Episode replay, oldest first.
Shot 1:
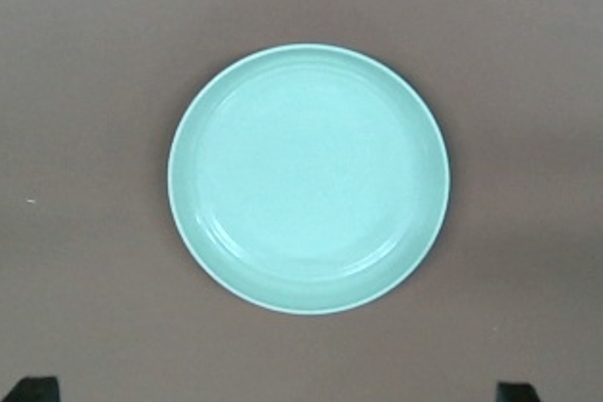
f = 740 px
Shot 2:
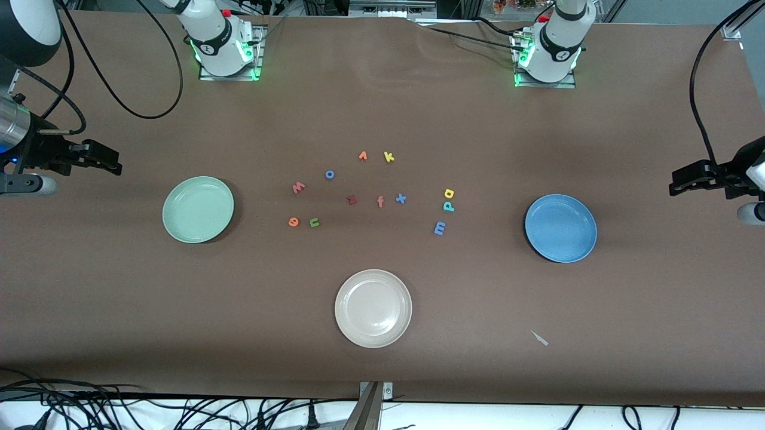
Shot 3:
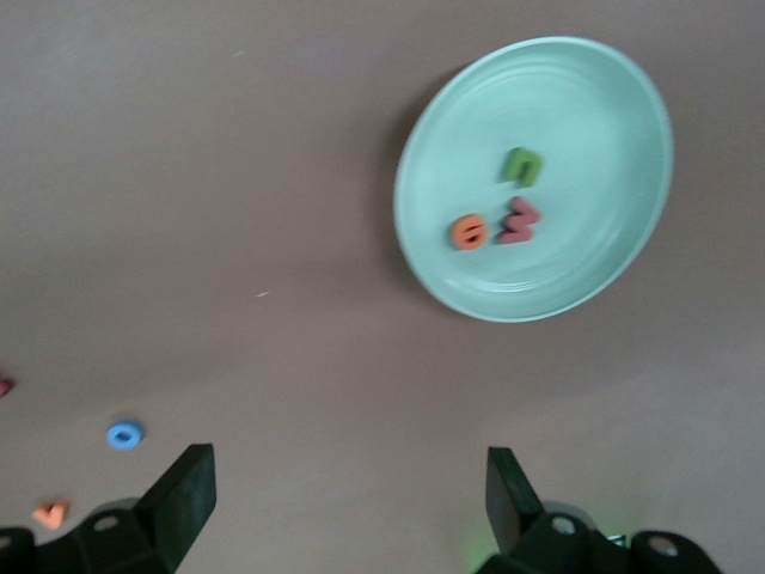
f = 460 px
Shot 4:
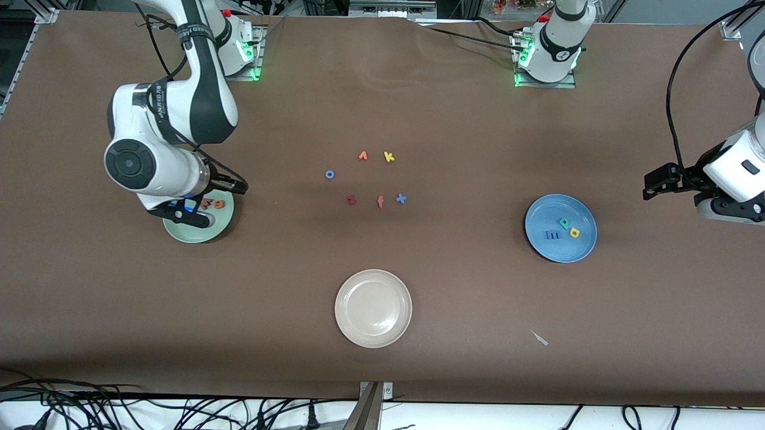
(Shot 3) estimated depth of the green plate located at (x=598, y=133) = 32.6 centimeters
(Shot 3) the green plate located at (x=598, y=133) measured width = 19.8 centimeters
